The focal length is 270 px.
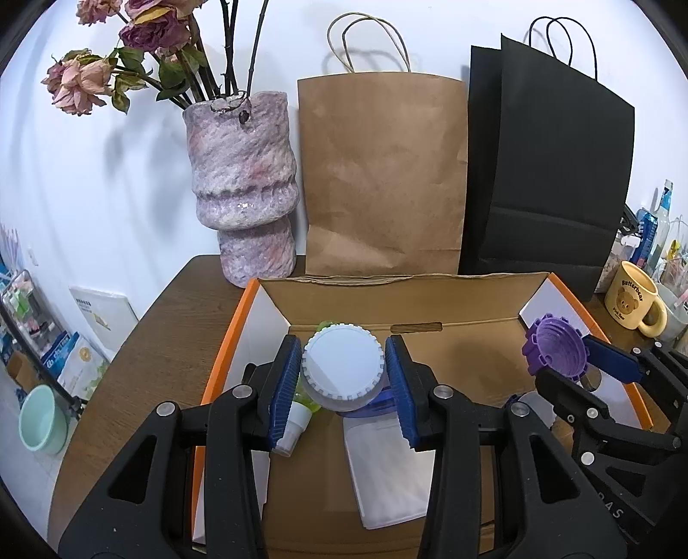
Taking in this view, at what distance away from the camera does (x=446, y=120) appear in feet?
0.803

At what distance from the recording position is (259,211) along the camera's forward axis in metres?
0.264

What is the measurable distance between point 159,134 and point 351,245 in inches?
14.71

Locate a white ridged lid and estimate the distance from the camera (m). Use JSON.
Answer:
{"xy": [342, 366], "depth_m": 0.107}

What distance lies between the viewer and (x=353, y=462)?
130 millimetres

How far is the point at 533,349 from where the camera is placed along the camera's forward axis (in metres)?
0.123

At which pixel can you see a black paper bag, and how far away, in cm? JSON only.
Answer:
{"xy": [545, 172], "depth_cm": 21.3}

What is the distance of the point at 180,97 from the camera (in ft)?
0.655

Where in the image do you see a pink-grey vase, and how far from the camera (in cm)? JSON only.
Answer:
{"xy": [243, 185], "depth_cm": 24.3}

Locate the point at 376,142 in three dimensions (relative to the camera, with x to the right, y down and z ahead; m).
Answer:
(0.039, -0.145, 0.269)

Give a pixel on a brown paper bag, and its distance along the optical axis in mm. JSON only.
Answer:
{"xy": [382, 172], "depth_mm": 283}

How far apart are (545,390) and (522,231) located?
0.677 ft

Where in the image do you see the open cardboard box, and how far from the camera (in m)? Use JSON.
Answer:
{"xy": [429, 297], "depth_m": 0.250}

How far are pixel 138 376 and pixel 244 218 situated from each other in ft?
0.697

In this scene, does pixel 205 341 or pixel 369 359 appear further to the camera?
pixel 205 341

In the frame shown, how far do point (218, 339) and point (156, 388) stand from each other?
0.091m

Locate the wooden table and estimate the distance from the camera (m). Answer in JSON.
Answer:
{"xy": [142, 366], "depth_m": 0.219}

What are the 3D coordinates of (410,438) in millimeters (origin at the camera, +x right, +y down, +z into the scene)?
(21, 50, 67)

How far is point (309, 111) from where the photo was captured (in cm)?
27.1

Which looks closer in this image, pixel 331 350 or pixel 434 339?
pixel 331 350

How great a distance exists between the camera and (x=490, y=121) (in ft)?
0.698

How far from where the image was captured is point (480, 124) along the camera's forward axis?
0.771 feet

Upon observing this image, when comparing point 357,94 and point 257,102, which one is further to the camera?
point 357,94
